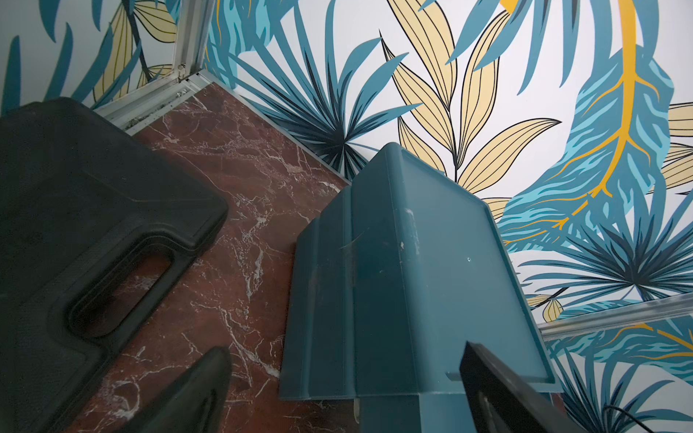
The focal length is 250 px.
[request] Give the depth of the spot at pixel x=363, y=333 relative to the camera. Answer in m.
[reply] 0.196 metres
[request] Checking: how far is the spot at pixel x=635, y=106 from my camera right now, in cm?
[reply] 39.0 centimetres
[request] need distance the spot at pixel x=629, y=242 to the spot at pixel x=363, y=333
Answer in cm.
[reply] 72.5 centimetres
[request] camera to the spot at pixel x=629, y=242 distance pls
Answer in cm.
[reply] 55.5 centimetres
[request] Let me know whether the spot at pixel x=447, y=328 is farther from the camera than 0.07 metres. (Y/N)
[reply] Y
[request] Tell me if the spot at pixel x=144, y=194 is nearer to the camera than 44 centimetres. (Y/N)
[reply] Y
